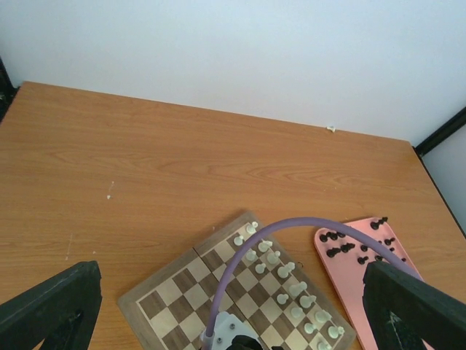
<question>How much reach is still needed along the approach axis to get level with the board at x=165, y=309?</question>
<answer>around 229 mm</answer>
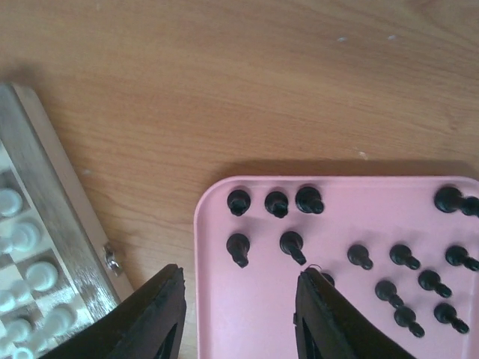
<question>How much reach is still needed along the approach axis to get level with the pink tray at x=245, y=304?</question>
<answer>around 94 mm</answer>
